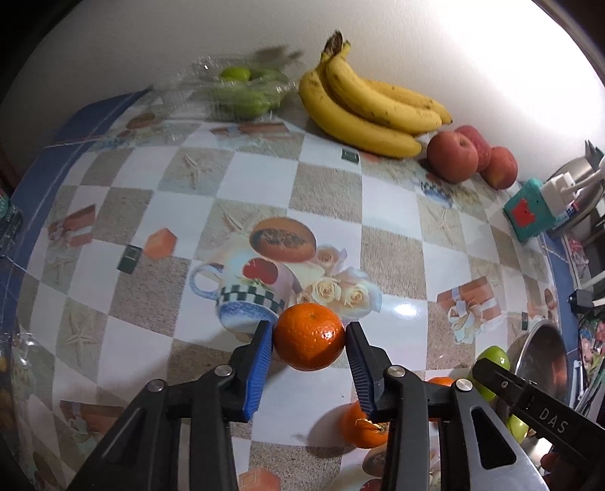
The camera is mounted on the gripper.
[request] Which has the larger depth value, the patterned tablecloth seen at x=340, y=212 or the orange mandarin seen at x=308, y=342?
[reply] the patterned tablecloth
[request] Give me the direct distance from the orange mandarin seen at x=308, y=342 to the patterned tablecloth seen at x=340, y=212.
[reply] 13.4 centimetres
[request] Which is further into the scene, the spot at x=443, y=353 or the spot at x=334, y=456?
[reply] the spot at x=443, y=353
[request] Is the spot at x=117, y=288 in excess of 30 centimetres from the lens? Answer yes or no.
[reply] no
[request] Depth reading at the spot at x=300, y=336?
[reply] 10.9 centimetres
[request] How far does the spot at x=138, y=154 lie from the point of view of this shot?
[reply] 19.7 centimetres
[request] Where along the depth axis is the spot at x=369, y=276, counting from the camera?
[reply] 18.7 centimetres
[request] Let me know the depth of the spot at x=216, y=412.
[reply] 5.5 centimetres
